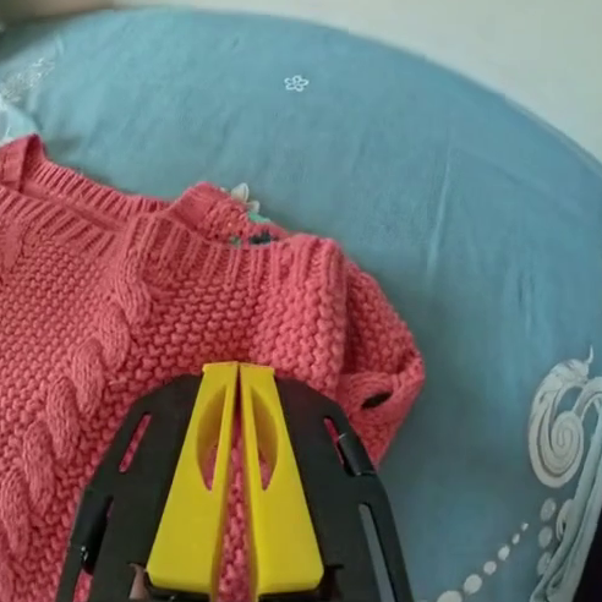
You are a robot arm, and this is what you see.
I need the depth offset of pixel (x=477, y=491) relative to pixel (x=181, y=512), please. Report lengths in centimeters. 13.5
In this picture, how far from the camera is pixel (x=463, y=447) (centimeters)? 20.4
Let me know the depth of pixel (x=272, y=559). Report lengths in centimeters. 5.4
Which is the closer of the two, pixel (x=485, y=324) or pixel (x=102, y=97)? pixel (x=485, y=324)
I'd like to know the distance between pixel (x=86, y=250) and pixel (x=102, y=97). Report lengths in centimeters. 22.3
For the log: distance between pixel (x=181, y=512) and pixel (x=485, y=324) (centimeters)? 23.9
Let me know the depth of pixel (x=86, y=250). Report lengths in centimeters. 20.1
